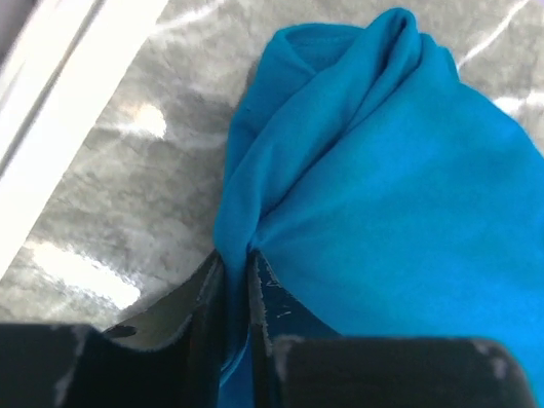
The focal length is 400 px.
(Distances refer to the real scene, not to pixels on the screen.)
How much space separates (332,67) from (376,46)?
0.060ft

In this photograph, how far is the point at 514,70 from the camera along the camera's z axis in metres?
0.170

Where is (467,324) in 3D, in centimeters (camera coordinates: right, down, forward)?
(8.3, 5.1, 17.3)

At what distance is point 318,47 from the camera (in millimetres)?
150

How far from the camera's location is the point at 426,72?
0.153m

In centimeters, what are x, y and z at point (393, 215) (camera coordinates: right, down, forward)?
(4.7, 0.5, 15.9)

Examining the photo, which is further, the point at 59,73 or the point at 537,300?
the point at 537,300

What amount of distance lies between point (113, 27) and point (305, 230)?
0.334ft

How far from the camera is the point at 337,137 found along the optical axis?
0.152m

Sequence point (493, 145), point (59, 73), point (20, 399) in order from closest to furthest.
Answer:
point (20, 399)
point (59, 73)
point (493, 145)

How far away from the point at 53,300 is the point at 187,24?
118 mm

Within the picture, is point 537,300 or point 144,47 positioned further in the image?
point 537,300

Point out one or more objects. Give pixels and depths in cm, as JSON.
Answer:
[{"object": "folded teal-blue t-shirt", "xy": [389, 168], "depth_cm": 15.5}]

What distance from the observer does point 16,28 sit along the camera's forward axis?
14.4 centimetres

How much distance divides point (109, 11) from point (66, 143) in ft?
0.163

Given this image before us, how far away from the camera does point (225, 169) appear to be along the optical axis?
0.502 ft

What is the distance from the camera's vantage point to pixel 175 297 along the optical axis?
0.096 meters

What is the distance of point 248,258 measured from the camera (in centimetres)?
13.7
